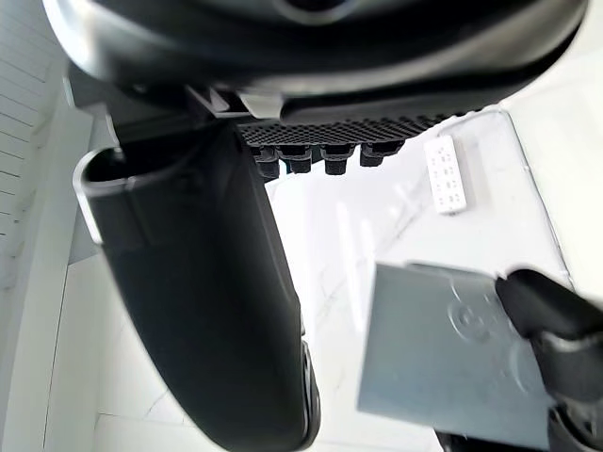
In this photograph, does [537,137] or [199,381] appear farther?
[537,137]

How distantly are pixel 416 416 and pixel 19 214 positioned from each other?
61.85 inches

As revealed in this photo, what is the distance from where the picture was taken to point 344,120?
0.071 metres

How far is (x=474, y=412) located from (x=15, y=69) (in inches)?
70.29

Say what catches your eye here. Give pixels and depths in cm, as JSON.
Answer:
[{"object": "cup", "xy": [443, 352], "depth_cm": 12.6}]

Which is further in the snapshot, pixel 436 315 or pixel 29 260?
pixel 29 260

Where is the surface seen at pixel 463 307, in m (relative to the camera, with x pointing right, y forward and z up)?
(0.072, 0.130, -0.035)

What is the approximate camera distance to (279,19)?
4.3 centimetres

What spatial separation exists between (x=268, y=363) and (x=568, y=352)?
10.9cm

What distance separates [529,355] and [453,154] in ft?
2.588

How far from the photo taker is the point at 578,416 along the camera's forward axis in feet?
0.325

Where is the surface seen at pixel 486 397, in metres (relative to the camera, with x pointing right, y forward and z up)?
(0.076, 0.119, -0.070)

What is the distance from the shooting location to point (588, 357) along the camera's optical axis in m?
0.094

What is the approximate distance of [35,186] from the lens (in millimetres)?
1179

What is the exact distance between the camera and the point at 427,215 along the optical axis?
0.806 m

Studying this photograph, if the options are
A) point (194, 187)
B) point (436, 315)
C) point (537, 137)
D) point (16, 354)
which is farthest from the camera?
point (16, 354)

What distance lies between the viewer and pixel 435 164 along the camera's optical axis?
81.2 cm

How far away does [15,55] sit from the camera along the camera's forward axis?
1.122 metres
